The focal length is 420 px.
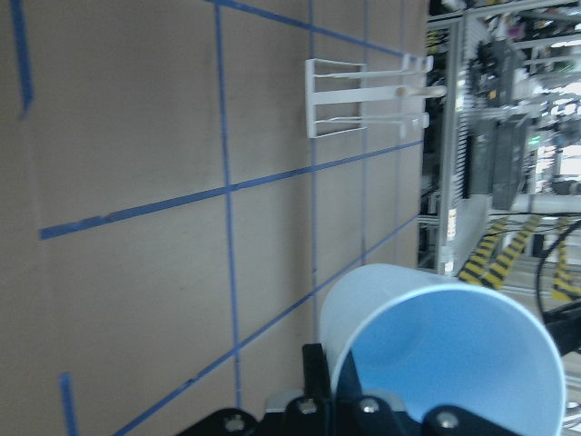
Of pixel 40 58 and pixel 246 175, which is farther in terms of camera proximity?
pixel 246 175

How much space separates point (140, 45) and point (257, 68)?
0.206m

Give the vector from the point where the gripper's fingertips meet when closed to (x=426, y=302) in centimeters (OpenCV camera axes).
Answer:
(4.8, -2.0, 3.1)

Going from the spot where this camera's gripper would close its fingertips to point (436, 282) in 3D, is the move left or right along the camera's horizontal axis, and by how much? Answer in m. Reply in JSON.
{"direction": "right", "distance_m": 0.035}

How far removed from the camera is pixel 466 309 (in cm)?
17.1

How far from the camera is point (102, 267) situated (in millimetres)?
424

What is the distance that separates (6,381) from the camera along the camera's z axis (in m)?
0.355

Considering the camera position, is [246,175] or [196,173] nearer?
[196,173]

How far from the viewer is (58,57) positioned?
14.58 inches

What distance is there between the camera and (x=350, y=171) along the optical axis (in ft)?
3.013

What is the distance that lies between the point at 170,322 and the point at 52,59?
305mm

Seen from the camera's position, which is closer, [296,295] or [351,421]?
[351,421]

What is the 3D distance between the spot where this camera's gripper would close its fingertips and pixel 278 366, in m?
0.598

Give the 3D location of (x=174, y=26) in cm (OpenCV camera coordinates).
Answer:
(-13.4, -21.9, 47.7)

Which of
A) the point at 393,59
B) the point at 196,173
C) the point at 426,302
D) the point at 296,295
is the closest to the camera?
the point at 426,302

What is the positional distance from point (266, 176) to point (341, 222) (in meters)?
0.297

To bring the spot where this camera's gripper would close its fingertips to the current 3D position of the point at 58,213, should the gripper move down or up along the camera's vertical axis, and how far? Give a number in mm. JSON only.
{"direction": "up", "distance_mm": 64}

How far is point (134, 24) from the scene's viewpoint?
0.432m

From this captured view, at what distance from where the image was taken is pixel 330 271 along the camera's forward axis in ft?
2.884

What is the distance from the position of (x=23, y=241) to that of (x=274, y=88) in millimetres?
419

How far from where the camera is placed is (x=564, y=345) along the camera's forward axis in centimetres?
30.3

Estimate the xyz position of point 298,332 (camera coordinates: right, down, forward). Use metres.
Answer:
(0.010, 0.208, 0.775)

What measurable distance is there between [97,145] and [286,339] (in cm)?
47.2

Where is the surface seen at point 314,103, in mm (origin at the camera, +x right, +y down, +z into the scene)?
(37, -201, 725)

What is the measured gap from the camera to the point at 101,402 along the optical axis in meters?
0.436

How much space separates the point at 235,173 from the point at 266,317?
246 mm

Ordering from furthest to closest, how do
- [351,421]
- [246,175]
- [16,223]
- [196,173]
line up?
[246,175], [196,173], [16,223], [351,421]
